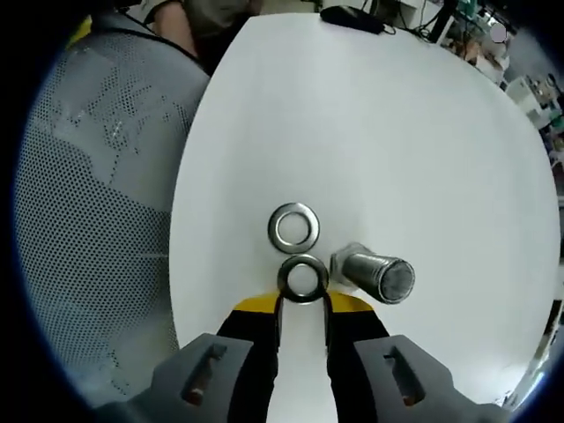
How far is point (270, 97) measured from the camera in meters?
0.158

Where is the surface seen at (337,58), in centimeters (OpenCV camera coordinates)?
(5.4, -19.1, 16.8)

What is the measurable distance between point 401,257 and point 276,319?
107 millimetres

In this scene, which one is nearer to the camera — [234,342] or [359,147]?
[234,342]

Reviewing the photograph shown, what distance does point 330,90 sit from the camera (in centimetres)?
15.8

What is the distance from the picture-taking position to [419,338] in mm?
113

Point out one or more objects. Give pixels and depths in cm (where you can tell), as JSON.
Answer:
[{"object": "silver washer", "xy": [293, 226], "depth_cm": 13.5}, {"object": "grey mesh chair", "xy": [97, 176]}, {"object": "white table", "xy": [397, 132], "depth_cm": 14.8}, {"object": "dark washer", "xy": [302, 279], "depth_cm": 12.8}, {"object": "metal threaded stud", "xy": [374, 272], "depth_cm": 6.8}]

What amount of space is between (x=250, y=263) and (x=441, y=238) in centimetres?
16.7

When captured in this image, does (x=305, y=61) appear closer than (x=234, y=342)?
No

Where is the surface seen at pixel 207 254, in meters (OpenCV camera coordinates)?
(-0.068, 0.033, 0.135)

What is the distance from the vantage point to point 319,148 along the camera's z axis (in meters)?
0.146

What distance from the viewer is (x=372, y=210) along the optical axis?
0.136 metres

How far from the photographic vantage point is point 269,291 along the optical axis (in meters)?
0.128

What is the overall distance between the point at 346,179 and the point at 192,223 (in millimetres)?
130

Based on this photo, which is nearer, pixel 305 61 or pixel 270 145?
pixel 270 145

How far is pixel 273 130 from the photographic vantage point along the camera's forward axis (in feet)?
0.494

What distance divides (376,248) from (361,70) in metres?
0.199

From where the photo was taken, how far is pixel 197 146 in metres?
0.152
